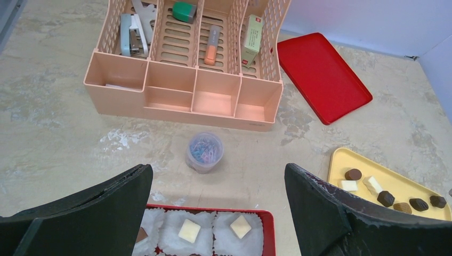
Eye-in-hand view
Toward the red box at pixel (264, 214), the peach file organizer at pixel (175, 89) must move in the image in this vertical direction: down.
In this photo, the way the red box at pixel (264, 214) must go, left or right, to reach the peach file organizer at pixel (175, 89) is left.
